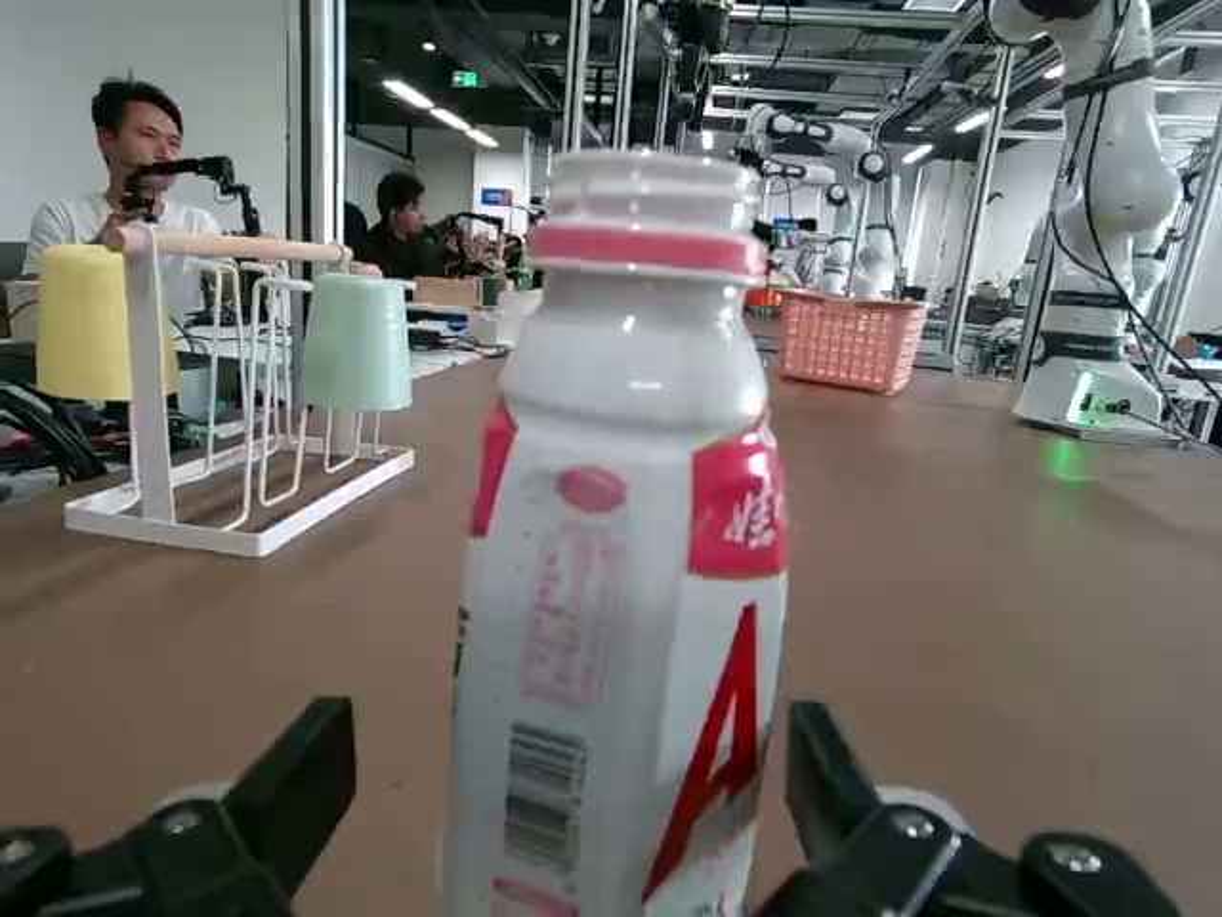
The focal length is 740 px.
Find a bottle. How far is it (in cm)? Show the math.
Position in the image: (623, 631)
Opposite edges: (470, 526), (789, 557)
Size in pixels = √((789 - 470)² + (557 - 526)²) = 321 px
Actual size ≈ 5.4 cm
Distance from the camera = focal length · actual size / size in pixels = 740 · 5.4 / 321 = 12.4 cm
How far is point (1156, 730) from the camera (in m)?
0.334
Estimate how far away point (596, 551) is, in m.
0.114
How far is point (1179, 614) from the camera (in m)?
0.466
